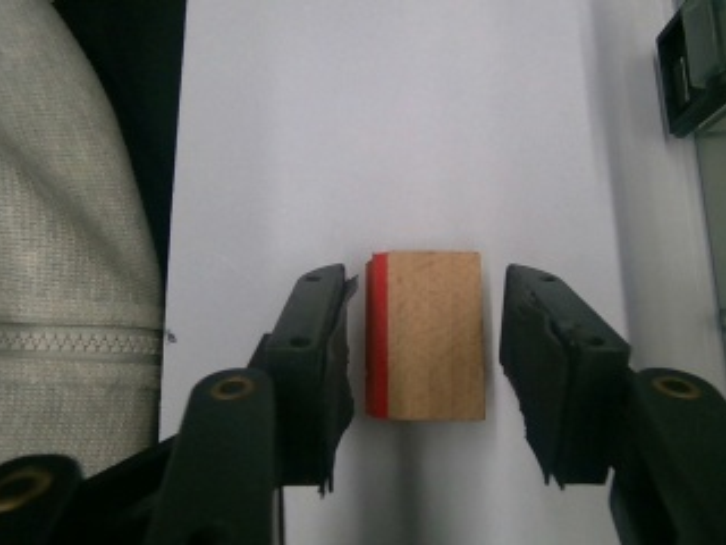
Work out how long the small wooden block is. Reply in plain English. Estimated 3.4 centimetres.
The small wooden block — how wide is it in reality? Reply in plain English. I'd estimate 2.4 centimetres.
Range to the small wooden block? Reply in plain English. About 10.5 centimetres from the camera.
